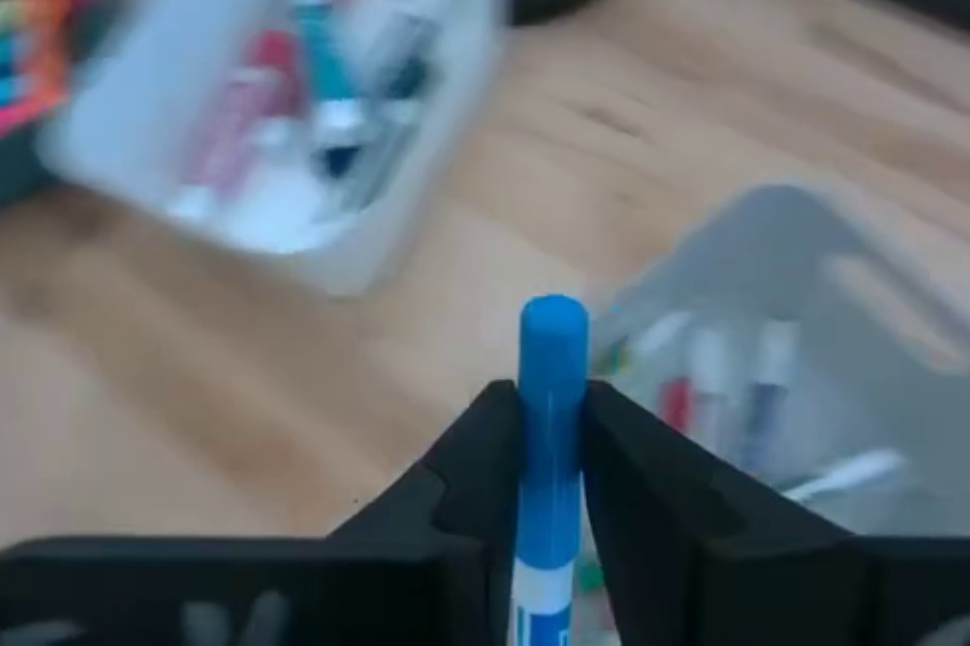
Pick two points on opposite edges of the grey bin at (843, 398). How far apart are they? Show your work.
Actual size ≈ 9.6 cm
Edges: (789, 475), (919, 282)
Size in pixels = √((919 - 789)² + (475 - 282)²) = 233 px
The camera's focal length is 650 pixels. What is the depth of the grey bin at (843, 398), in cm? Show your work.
Distance from the camera = focal length × actual size / size in pixels = 650 × 9.6 / 233 = 26.8 cm
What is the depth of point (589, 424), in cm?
9.4
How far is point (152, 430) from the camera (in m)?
0.306
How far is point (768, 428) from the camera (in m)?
0.281
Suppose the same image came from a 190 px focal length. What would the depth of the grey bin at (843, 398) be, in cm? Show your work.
Distance from the camera = focal length × actual size / size in pixels = 190 × 9.6 / 233 = 7.8 cm
